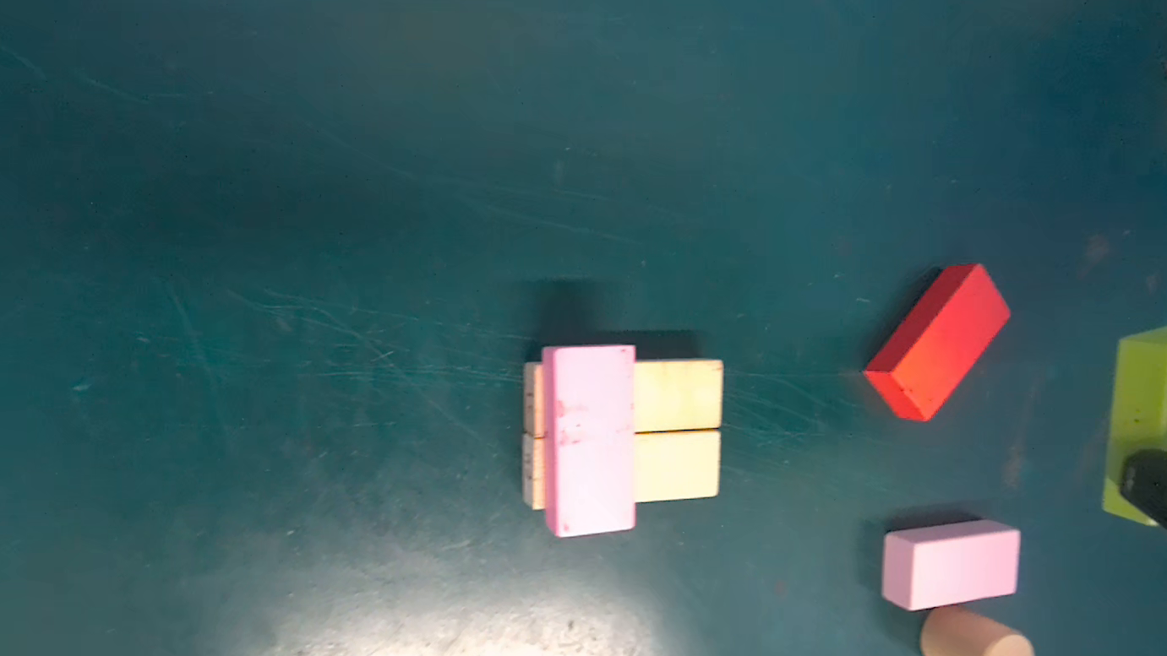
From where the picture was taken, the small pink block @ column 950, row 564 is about 25.2 cm away.
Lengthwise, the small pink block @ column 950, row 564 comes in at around 6.5 cm.
